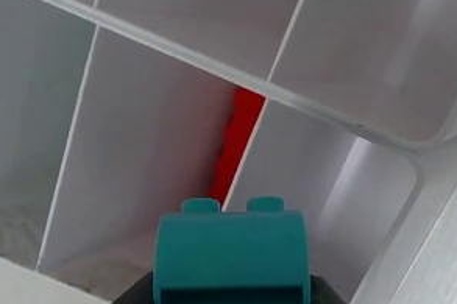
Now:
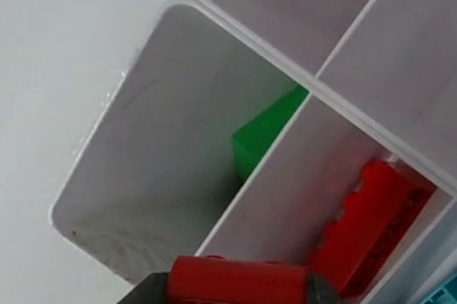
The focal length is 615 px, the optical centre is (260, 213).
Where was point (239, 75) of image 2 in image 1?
[70, 30]
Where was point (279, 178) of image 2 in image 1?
[114, 121]
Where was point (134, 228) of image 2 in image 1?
[12, 205]
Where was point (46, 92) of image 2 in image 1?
out of view
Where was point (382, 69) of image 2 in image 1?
out of view
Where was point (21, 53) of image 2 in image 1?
out of view
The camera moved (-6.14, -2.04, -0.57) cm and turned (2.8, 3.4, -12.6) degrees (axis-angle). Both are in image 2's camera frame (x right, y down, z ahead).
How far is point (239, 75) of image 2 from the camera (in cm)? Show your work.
In image 1: (70, 30)
Lens distortion: small
Corrected for the turn = (70, 30) rotated by (-2.8, -3.4, 12.6) degrees = (74, 18)
Parallax in x = 74 − 239 = -165 px
Pixels from centre = 74 − 260 = -186 px
Depth = (focal length × move right − pixels from centre × move ahead) ÷ parallax = (615 × (-6.14) − (-186) × (-0.57)) ÷ (-165) = (-3776.1 − 106.02) ÷ (-165) = -3882.12 ÷ (-165) = 23.5 cm
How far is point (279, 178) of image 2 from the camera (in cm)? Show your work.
In image 1: (114, 121)
Lens distortion: small
Corrected for the turn = (114, 121) rotated by (-2.8, -3.4, 12.6) degrees = (97, 116)
Parallax in x = 97 − 279 = -182 px
Pixels from centre = 97 − 260 = -163 px
Depth = (focal length × move right − pixels from centre × move ahead) ÷ parallax = (615 × (-6.14) − (-163) × (-0.57)) ÷ (-182) = (-3776.1 − 92.91) ÷ (-182) = -3869.01 ÷ (-182) = 21.3 cm
